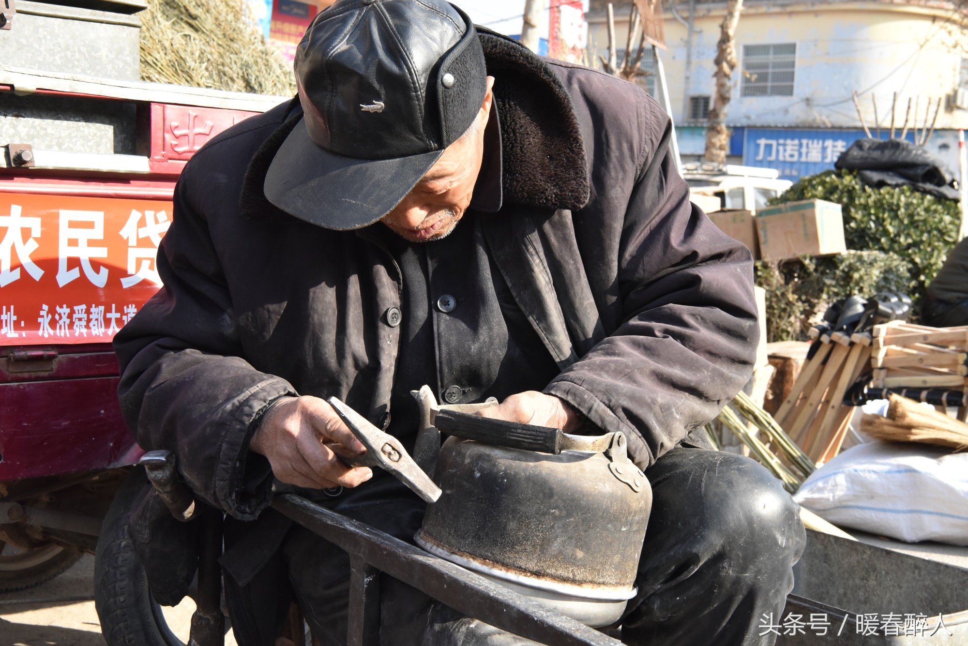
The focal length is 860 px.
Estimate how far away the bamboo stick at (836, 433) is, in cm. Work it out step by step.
Edge pixels: (851, 406), (823, 461)
True size: about 28.5 cm
Size in pixels = sqrt((851 - 823)^2 + (461 - 406)^2) = 62 px
Depth = focal length * true size / size in pixels = 860 * 28.5 / 62 = 395.3 cm
